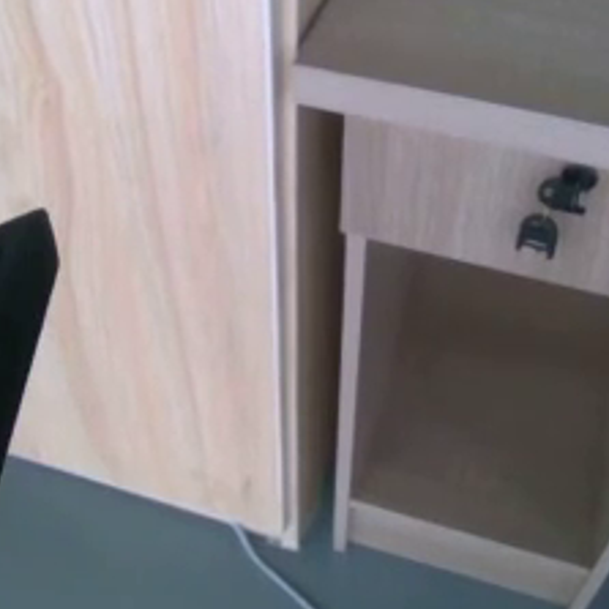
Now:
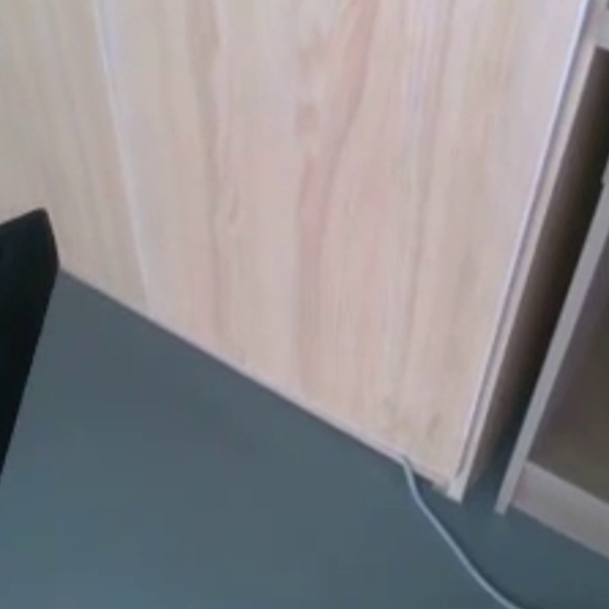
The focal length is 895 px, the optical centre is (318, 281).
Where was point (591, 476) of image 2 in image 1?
[417, 499]
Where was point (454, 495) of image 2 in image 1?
[290, 545]
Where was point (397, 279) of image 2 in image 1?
[167, 356]
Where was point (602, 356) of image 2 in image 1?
[409, 370]
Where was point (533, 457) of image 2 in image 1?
[356, 495]
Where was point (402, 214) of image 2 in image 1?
[152, 292]
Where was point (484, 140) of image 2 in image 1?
[211, 209]
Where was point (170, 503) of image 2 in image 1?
out of view
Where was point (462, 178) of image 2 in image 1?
[201, 250]
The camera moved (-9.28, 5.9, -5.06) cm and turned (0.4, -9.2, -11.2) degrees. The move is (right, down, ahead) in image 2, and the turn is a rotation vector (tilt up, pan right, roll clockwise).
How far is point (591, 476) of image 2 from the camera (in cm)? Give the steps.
In image 1: (417, 499)
Lens distortion: small
With the camera's turn undone = (417, 499) rotated by (-0.4, 9.2, 11.2) degrees = (519, 541)
Shift in x = 519 − 591 = -72 px
Pixels from centre = 519 − 318 = 201 px
Depth = (focal length × move right − pixels from centre × move ahead) / shift = (895 × (-9.28) − 201 × (-5.06)) / (-72) = (-8305.6 − (-1017.06)) / (-72) = -7288.54 / (-72) = 101.2 cm
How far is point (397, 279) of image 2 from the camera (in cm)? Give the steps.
In image 1: (167, 356)
Lens distortion: small
With the camera's turn undone = (167, 356) rotated by (-0.4, 9.2, 11.2) degrees = (299, 345)
Shift in x = 299 − 397 = -98 px
Pixels from centre = 299 − 318 = -19 px
Depth = (focal length × move right − pixels from centre × move ahead) / shift = (895 × (-9.28) − (-19) × (-5.06)) / (-98) = (-8305.6 − 96.14) / (-98) = -8401.74 / (-98) = 85.7 cm
